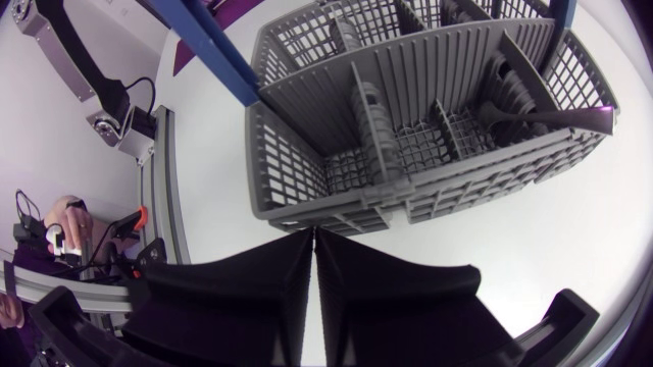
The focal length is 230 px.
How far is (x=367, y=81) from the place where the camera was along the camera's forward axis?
135 mm

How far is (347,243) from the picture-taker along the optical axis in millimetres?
73

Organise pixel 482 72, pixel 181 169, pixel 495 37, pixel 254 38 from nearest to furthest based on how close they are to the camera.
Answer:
pixel 495 37
pixel 482 72
pixel 181 169
pixel 254 38

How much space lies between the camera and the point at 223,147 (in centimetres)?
30.2

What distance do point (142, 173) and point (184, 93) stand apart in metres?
0.198

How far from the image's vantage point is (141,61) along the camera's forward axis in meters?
1.645

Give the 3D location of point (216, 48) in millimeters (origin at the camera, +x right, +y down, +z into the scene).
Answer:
(-46, -57, 89)

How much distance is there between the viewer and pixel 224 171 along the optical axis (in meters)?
0.286

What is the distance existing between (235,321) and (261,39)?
176 millimetres

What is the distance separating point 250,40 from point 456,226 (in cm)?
43.8

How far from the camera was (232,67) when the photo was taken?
103 millimetres

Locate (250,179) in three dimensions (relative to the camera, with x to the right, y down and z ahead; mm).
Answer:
(-33, 4, 110)

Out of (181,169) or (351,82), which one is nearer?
(351,82)

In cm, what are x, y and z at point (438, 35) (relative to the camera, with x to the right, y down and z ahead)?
(7.0, -7.9, 10.4)

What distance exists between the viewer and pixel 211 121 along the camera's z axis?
0.334 meters

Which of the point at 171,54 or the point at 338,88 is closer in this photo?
the point at 338,88

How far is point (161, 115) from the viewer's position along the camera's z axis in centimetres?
36.2

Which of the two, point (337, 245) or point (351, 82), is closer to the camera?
point (337, 245)

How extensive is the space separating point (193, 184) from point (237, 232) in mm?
120

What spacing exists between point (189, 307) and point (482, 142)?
8.37 inches

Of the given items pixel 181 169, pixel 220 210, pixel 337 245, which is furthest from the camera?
pixel 181 169

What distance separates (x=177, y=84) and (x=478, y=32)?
57.9 centimetres

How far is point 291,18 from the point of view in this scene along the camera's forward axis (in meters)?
0.154
